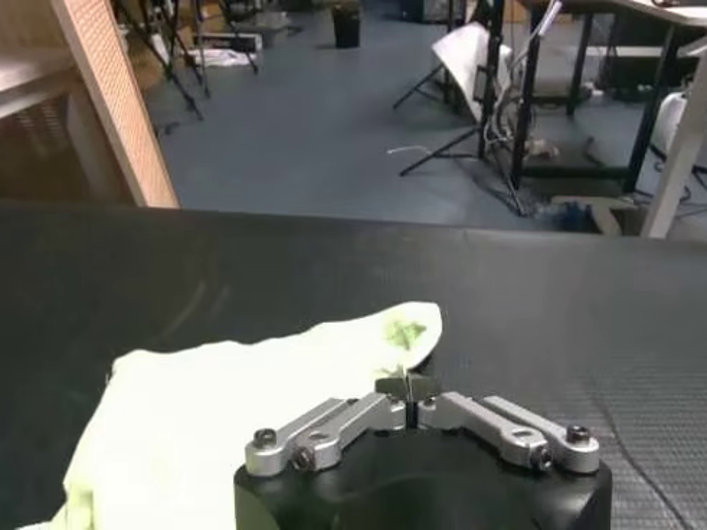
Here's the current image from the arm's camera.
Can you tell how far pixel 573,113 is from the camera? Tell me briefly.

About 276.7 cm from the camera.

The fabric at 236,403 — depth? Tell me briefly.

Close to 24.0 cm.

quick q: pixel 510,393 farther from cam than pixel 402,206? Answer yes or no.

no

